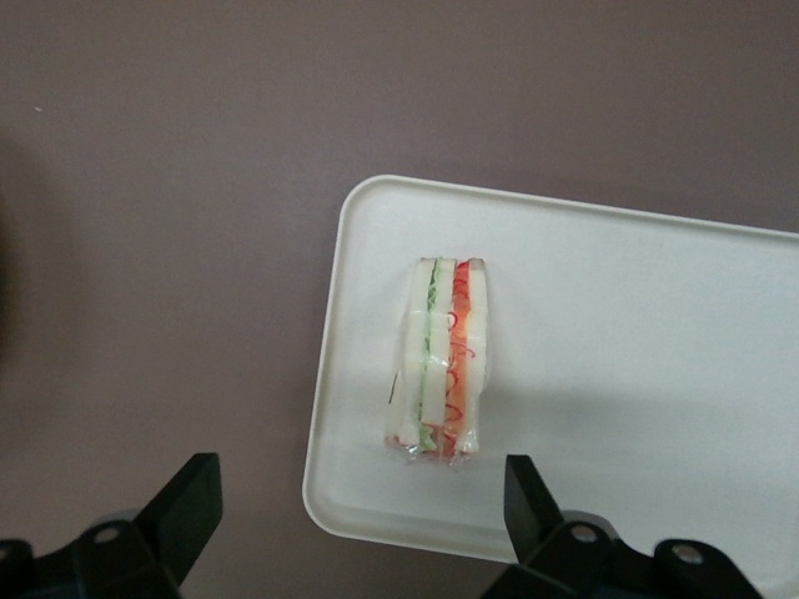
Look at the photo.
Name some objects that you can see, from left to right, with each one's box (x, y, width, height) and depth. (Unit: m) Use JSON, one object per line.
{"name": "white tray", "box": [303, 176, 496, 421], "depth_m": 0.350}
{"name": "wrapped sandwich", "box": [386, 258, 101, 204], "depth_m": 0.272}

